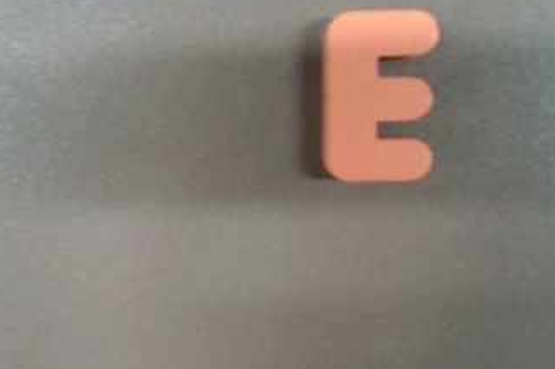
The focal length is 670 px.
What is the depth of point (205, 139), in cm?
13.6
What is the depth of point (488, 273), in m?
0.14
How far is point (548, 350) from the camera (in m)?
0.15
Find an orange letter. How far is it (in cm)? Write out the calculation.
Position in the image: (361, 100)
Edges: (380, 11), (380, 181)
Apparent size = 181 − 11 = 170 px
Real size ≈ 3.2 cm
Depth = focal length × real size ÷ apparent size = 670 × 3.2 ÷ 170 = 12.6 cm
